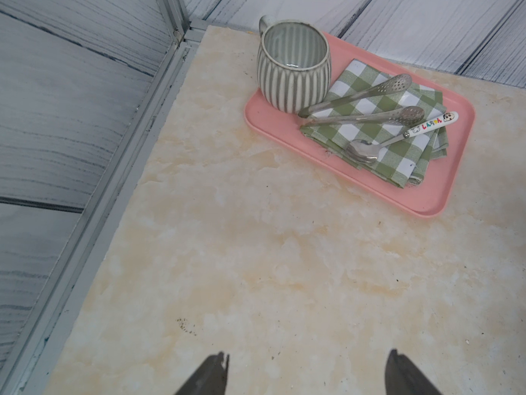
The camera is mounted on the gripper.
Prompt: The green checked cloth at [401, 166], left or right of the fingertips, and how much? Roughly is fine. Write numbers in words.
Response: fourteen centimetres to the right

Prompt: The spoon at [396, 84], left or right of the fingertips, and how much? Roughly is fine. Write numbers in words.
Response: fifteen centimetres to the right

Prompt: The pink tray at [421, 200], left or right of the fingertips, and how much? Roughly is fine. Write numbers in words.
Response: seventeen centimetres to the right

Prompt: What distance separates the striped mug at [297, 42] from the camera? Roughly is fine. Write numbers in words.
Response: thirty-six centimetres

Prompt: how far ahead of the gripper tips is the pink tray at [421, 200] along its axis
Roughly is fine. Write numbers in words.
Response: twenty-five centimetres

